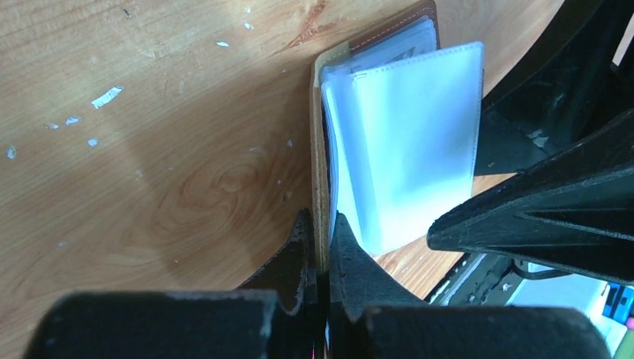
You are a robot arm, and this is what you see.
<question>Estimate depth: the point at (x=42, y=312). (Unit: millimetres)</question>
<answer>113</answer>
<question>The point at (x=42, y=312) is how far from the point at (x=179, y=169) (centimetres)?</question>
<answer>5.6</answer>
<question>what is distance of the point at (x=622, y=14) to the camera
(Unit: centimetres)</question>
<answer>13.2</answer>
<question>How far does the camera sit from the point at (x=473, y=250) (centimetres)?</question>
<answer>15.3</answer>
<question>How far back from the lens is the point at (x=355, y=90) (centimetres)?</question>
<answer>13.9</answer>
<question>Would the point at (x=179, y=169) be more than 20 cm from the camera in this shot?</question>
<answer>no</answer>
